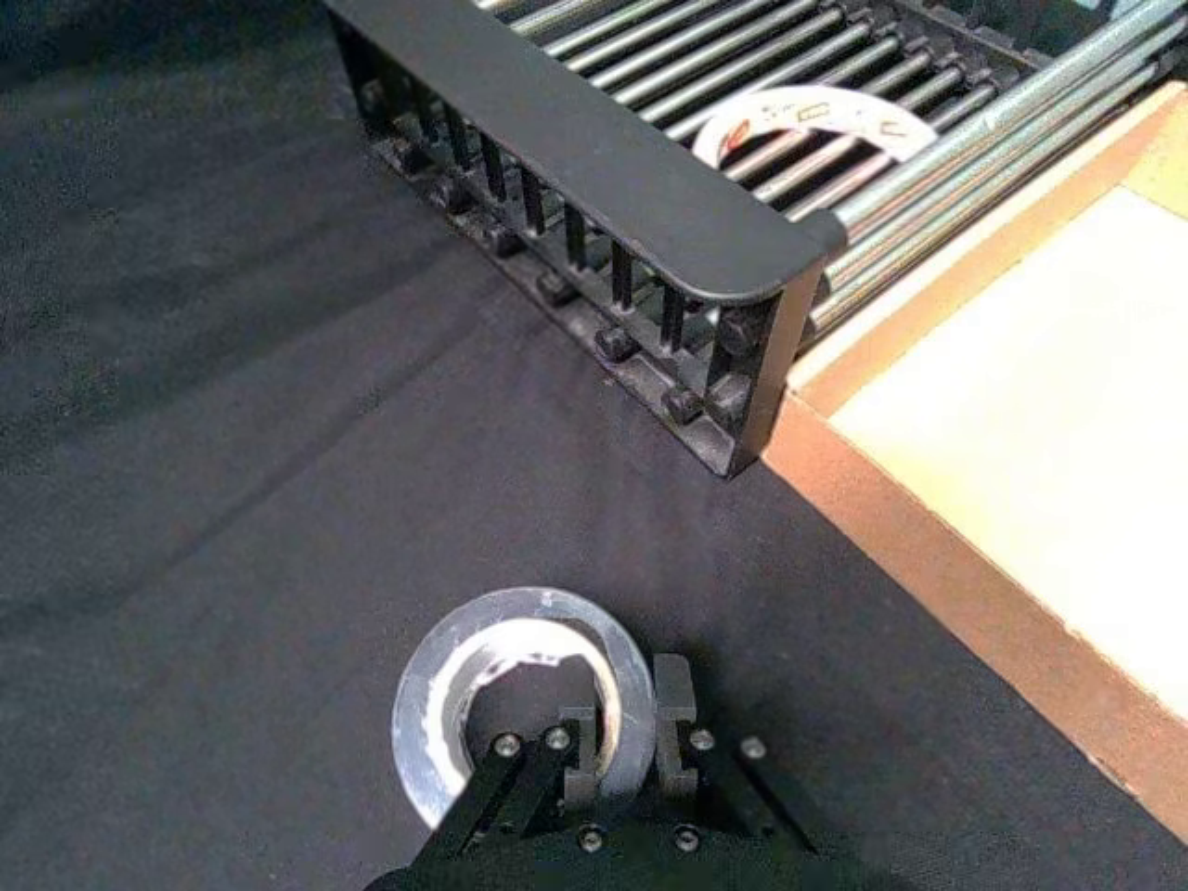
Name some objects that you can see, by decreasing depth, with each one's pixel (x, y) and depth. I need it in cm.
- white tape roll: [891, 129], 27.3 cm
- cardboard box: [1003, 431], 22.5 cm
- black metal roller rack: [695, 294], 14.5 cm

